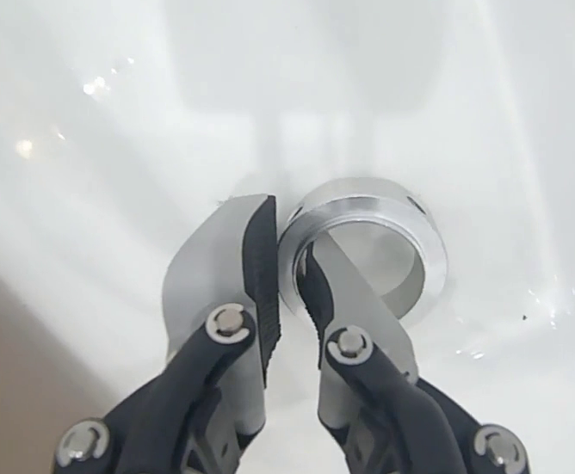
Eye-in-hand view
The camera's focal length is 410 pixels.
Operator: Find the depth of the spot at (564, 342).
(A) 28 cm
(B) 14 cm
Robot: (B) 14 cm
Operator: i need the depth for the spot at (520, 3)
(A) 16 cm
(B) 10 cm
Robot: (B) 10 cm
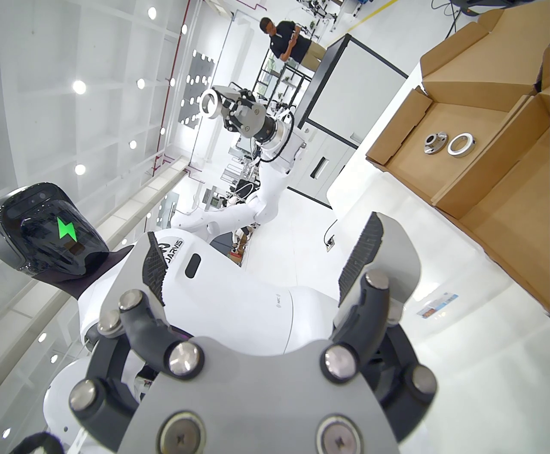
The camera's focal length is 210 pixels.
Operator: Find the depth of the spot at (127, 98).
(A) 284 cm
(B) 863 cm
(C) 1505 cm
(D) 495 cm
Robot: (D) 495 cm
Operator: i need the depth for the spot at (142, 45)
(A) 472 cm
(B) 311 cm
Robot: (A) 472 cm
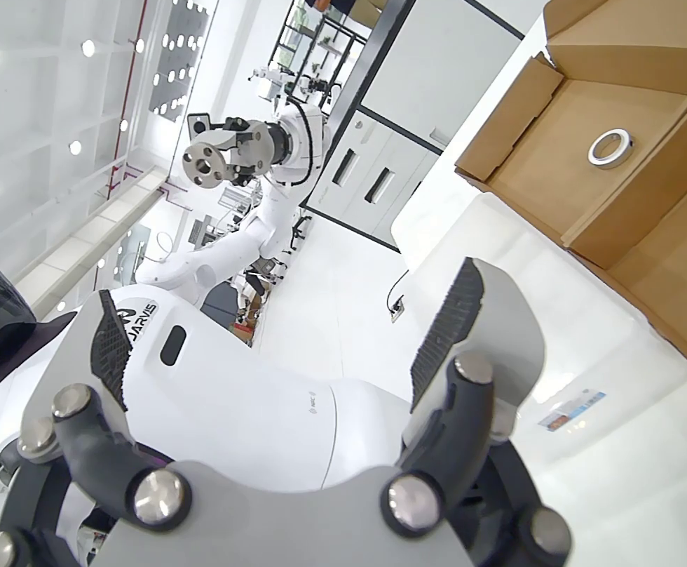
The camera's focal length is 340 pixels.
Operator: Find the depth of the spot at (123, 257).
(A) 599 cm
(B) 315 cm
Robot: (A) 599 cm
Operator: i need the depth for the label at (571, 408)
(A) 19 cm
(B) 39 cm
Robot: (B) 39 cm
